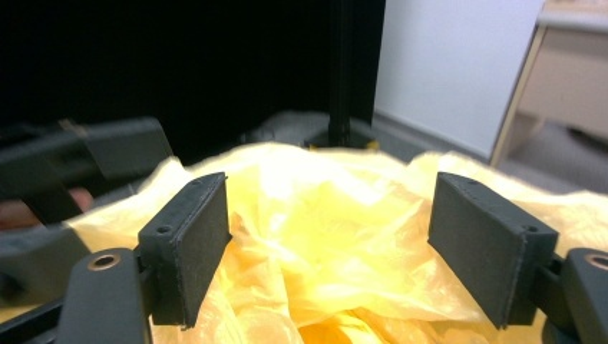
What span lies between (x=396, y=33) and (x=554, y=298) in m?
1.730

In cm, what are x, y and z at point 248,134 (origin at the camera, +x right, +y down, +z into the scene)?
(-28.2, -20.2, 163.3)

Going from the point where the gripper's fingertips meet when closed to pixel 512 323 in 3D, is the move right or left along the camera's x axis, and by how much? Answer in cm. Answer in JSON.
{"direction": "right", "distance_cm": 4.1}

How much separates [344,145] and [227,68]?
28.80 inches

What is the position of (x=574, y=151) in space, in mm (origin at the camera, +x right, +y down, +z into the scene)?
(1362, -107, 1547)

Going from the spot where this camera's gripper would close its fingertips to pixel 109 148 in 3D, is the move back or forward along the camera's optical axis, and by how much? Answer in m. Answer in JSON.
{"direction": "forward", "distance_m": 0.044}

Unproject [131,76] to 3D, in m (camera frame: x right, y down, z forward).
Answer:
(-0.620, -0.347, 1.118)

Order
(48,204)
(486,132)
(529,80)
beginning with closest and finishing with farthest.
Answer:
(48,204), (529,80), (486,132)

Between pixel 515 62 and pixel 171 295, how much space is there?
59.61 inches

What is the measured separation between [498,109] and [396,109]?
1.805ft

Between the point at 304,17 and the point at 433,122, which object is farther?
the point at 433,122

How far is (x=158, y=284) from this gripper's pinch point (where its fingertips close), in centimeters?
6.2

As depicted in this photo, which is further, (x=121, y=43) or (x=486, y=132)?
(x=486, y=132)

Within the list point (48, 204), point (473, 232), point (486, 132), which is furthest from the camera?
point (486, 132)

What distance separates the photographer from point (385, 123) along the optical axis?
6.192 ft

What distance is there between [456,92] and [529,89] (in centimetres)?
29.0

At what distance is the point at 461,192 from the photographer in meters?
0.089

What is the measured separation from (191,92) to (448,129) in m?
1.249

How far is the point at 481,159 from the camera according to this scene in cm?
151.6

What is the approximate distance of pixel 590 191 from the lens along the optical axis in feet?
4.351

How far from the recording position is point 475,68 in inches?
52.92

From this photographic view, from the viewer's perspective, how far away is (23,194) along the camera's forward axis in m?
0.150

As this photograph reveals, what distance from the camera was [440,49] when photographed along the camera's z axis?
142.8 cm

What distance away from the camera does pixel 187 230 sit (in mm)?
73

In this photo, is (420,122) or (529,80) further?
(420,122)

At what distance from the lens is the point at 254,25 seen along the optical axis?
1.353m

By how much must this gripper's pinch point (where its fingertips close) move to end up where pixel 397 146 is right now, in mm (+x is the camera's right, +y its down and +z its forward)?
(515, -149, 1597)
